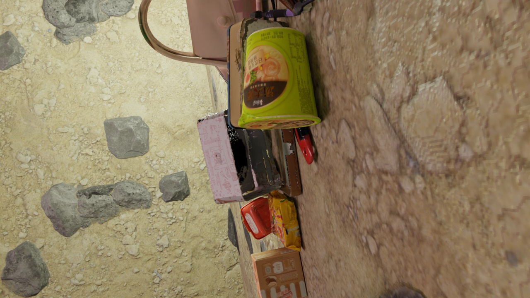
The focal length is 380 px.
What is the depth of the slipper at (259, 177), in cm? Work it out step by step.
Opposite edges: (263, 158), (263, 195)
True size across the line of sight ≈ 8.8 cm
Apparent size = 195 - 158 = 37 px
Depth = focal length * true size / apparent size = 380 * 8.8 / 37 = 90.4 cm
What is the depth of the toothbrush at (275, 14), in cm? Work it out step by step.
Opposite edges: (249, 15), (293, 12)
True size across the line of sight ≈ 7.0 cm
Apparent size = sqrt((293 - 249)^2 + (15 - 12)^2) = 44 px
Depth = focal length * true size / apparent size = 380 * 7.0 / 44 = 60.5 cm
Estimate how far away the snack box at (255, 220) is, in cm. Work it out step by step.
Opposite edges: (257, 198), (257, 239)
True size across the line of sight ≈ 9.9 cm
Apparent size = 239 - 198 = 41 px
Depth = focal length * true size / apparent size = 380 * 9.9 / 41 = 91.8 cm
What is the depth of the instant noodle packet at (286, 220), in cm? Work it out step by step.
Opposite edges: (280, 192), (288, 248)
True size across the line of sight ≈ 11.7 cm
Apparent size = sqrt((288 - 280)^2 + (248 - 192)^2) = 57 px
Depth = focal length * true size / apparent size = 380 * 11.7 / 57 = 78.0 cm
